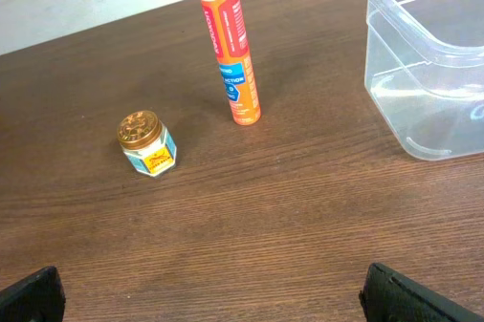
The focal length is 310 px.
[request] The small jar, left or right of the fingertips, and how much? Tell me briefly.
[reply] 2.4 in to the left, approximately.
[request] Give the along-axis distance from the fingertip plane to the container at pixel column 225, row 19. Tell me briefly.
[reply] The container at pixel column 225, row 19: 7.1 in.
[request] In the left-right direction, how far is the container at pixel column 225, row 19 from the fingers? Tell me briefly.
[reply] Around 0.3 in to the right.
[request] What's the approach-axis offset to the small jar from the fingertips? Answer in a sentence.
[reply] It's 6.9 in.
